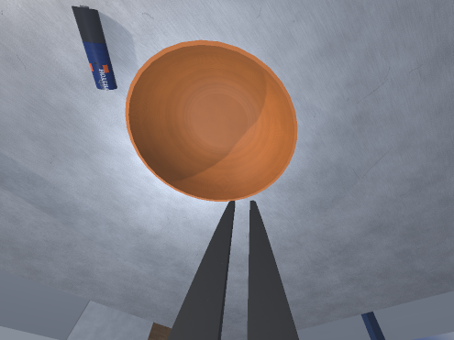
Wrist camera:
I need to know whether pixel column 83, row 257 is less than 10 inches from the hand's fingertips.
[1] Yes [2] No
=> [2] No
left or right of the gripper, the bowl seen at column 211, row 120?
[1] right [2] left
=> [2] left
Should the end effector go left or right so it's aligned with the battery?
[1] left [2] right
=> [1] left
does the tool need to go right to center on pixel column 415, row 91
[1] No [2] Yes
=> [2] Yes
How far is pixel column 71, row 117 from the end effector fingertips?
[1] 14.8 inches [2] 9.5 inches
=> [2] 9.5 inches
